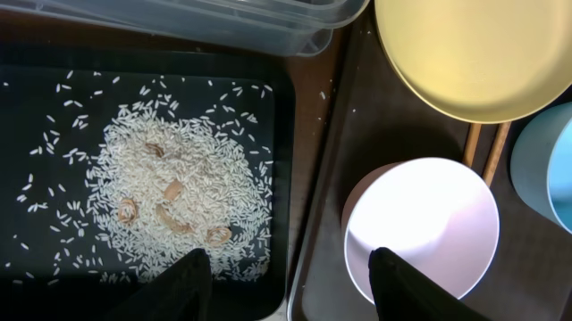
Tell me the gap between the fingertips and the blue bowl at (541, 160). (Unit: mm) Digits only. 235
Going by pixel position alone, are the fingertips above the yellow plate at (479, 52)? no
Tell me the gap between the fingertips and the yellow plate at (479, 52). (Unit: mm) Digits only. 247
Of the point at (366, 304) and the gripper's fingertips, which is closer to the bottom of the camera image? the point at (366, 304)
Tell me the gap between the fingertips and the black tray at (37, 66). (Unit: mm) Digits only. 227
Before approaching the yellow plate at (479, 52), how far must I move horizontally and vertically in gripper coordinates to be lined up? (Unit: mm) right by 159 / up by 49
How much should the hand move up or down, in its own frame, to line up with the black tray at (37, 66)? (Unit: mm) up by 43
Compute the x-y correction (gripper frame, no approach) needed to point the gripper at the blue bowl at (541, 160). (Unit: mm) right by 196 / down by 25
